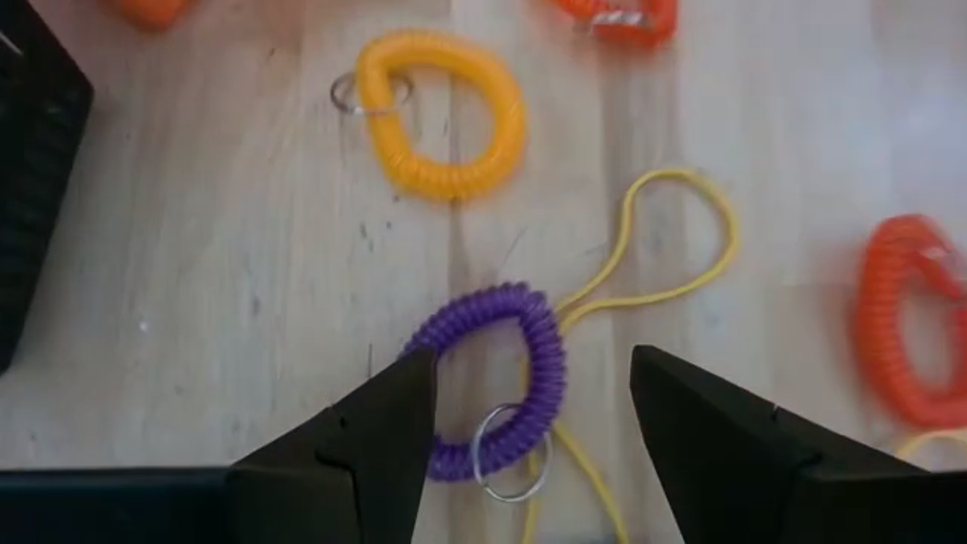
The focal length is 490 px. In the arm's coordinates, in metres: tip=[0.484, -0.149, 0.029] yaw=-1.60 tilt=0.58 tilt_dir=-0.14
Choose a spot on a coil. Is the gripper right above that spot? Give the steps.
Coil: pixel (499, 384)
Spot straight below the gripper: (511, 369)
Gap right in the picture ~ -0.004 m
Gap up in the picture ~ -0.004 m
Picture right, in the arm's axes = (cos(yaw), sin(yaw)) = (cos(-1.60), sin(-1.60)) = (-0.029, -1.000)
Picture up, in the arm's axes = (-sin(yaw), cos(yaw)) = (1.000, -0.029)
Move = gap right * picture right + gap up * picture up = -0.004 * (-0.029, -1.000) + (-0.004) * (1.000, -0.029) = (-0.004, 0.004) m
New position = tip + move = (0.484, -0.149) + (-0.004, 0.004) = (0.480, -0.145) m
Distance to move = sqrt((-0.004)**2 + 0.004**2) = 0.006 m
Lined up (within 0.02 m)? 0.006 < 0.02, so yes
